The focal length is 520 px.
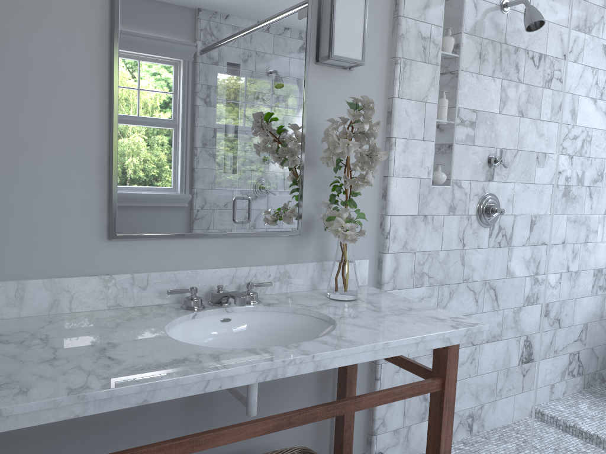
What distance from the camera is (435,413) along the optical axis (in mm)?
1695

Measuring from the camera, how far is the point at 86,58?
61.3 inches

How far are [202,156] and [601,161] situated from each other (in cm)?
439

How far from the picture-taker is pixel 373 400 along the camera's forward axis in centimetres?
152

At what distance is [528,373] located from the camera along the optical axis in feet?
13.9

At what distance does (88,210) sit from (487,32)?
4.89 metres

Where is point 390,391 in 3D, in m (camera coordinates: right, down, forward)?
(0.26, 0.49, 1.55)

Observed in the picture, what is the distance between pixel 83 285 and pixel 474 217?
3.83 meters

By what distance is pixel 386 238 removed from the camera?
7.26ft

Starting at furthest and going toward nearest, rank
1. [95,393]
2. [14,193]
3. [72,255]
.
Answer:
[72,255] > [14,193] > [95,393]

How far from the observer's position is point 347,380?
210cm

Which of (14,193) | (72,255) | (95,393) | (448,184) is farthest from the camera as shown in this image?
(448,184)

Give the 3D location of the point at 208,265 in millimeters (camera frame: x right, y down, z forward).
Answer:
(-331, 134, 1839)

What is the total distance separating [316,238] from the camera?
2.07 m

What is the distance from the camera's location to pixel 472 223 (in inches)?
185

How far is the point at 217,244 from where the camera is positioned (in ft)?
6.06

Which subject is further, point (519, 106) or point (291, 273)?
point (519, 106)

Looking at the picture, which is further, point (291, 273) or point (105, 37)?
point (291, 273)

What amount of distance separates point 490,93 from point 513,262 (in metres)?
1.73

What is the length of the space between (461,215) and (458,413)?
5.59 feet

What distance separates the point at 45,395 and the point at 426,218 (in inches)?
166

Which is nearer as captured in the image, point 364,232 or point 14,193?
point 14,193

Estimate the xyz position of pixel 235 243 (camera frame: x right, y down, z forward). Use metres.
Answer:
(-0.24, 0.06, 1.88)
